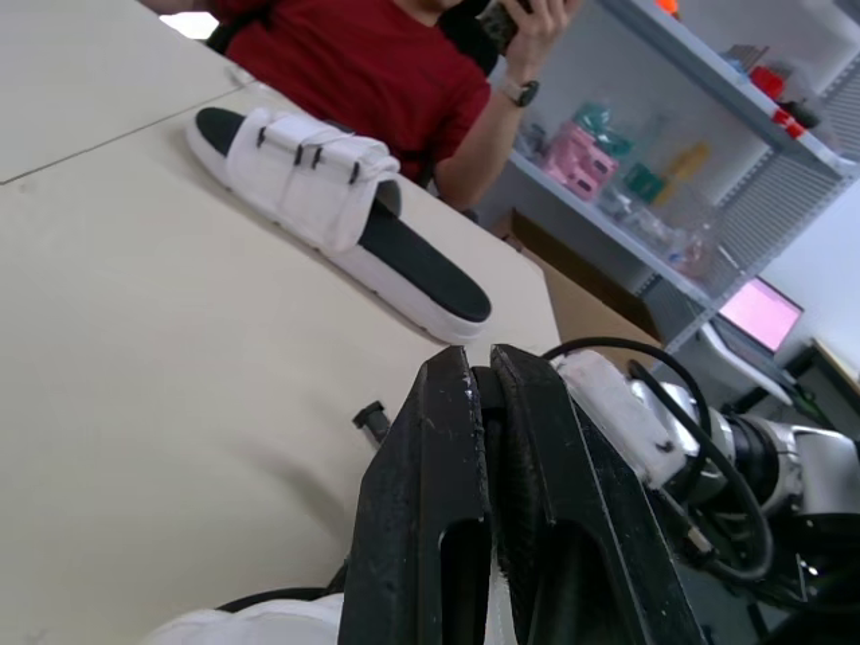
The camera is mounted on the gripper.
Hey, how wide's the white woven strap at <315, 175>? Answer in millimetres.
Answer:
About 101 mm.
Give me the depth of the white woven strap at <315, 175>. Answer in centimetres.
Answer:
I'd say 35.5 cm.
